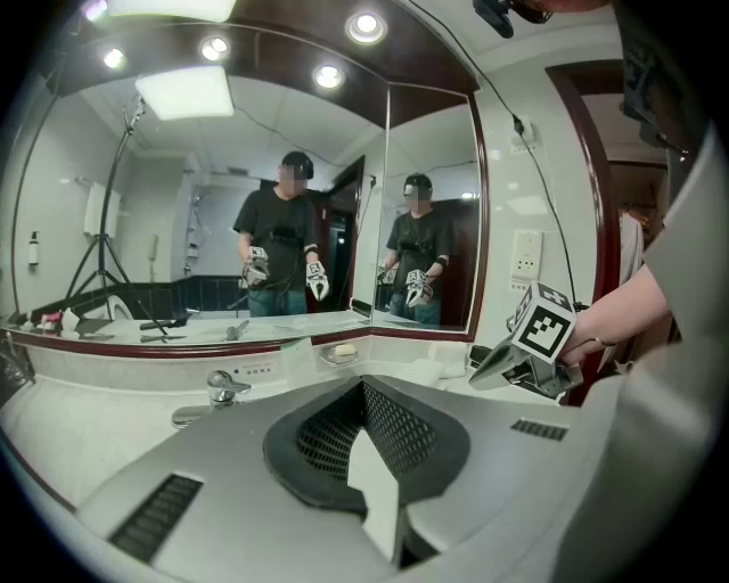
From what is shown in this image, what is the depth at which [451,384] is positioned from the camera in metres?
0.463

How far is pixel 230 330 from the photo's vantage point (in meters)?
0.490

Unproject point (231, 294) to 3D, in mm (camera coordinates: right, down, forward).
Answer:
(-1755, 89, 2030)

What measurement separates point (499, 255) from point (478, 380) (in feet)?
1.488

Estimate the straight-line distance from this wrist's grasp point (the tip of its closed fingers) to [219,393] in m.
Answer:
0.334

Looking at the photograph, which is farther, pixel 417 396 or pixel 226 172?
pixel 226 172

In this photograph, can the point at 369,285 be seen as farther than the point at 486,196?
Yes

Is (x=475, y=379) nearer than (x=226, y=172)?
Yes

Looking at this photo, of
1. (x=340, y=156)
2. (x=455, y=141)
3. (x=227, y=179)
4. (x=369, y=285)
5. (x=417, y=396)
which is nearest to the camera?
(x=417, y=396)

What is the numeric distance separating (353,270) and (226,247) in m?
1.842

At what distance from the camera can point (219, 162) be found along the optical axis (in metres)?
1.292

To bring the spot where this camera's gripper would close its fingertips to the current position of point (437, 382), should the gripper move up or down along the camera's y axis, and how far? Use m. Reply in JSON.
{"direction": "down", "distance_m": 0.227}

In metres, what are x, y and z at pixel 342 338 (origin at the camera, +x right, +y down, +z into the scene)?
(-0.055, 0.159, 0.519)

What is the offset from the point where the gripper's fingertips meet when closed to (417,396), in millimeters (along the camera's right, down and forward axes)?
(22, 4, -31)

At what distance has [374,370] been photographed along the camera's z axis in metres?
0.535

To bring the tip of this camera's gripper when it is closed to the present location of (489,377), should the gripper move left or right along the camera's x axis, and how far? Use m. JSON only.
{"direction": "right", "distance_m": 0.193}

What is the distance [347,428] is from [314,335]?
40.2 cm

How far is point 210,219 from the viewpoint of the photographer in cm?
165.6

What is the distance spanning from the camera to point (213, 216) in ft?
5.487

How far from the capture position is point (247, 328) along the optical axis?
1.619 ft

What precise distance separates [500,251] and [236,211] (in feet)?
8.536

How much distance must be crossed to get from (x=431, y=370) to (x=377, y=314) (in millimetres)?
251

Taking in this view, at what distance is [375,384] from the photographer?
0.321ft

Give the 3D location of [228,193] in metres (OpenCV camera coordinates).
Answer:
(-1.670, -1.209, 1.692)

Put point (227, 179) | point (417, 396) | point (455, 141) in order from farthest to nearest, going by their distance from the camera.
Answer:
1. point (227, 179)
2. point (455, 141)
3. point (417, 396)

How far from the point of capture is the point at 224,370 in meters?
0.336

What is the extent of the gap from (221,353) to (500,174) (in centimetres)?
100.2
